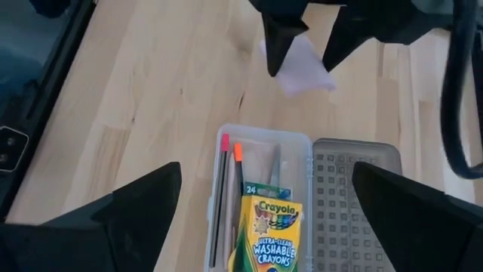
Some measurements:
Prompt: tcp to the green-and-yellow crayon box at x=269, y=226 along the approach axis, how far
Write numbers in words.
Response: Thirteen centimetres

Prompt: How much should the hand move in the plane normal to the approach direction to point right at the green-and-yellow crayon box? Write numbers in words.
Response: Right: two centimetres, down: fourteen centimetres

